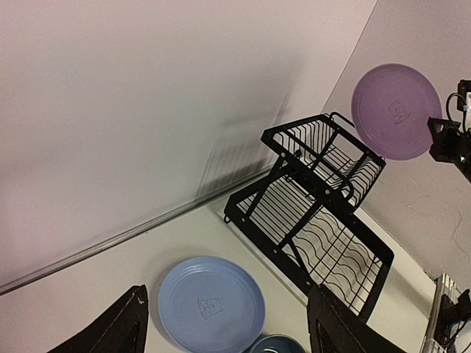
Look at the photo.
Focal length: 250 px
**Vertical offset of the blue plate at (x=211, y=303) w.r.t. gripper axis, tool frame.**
0.312 m down

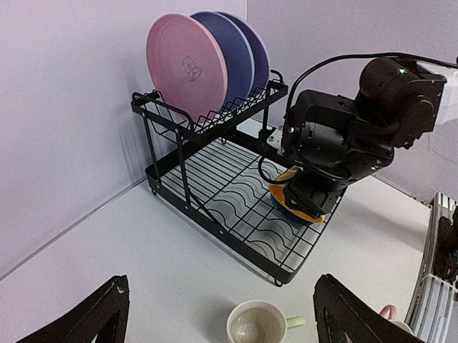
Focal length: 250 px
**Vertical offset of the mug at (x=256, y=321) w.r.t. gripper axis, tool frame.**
0.286 m down

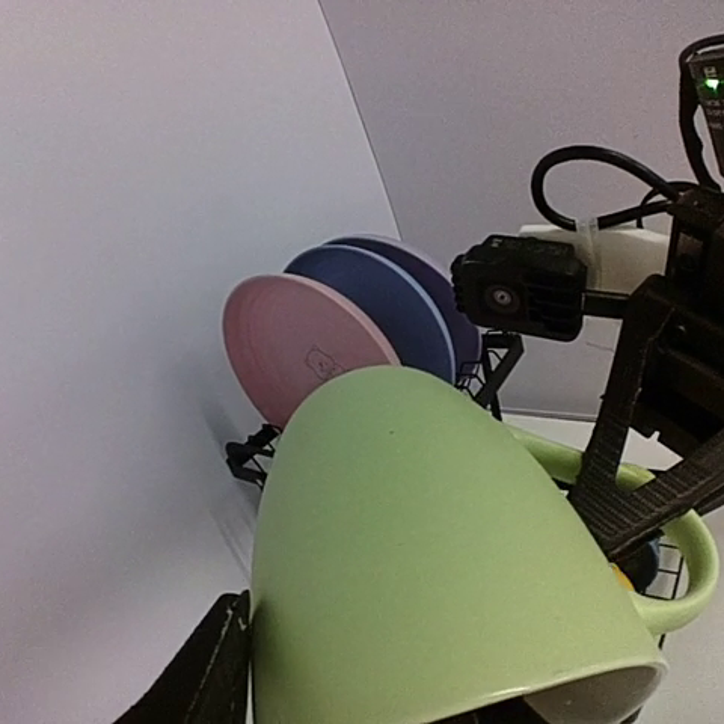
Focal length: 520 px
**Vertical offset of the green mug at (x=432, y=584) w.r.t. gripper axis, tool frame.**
0.023 m up

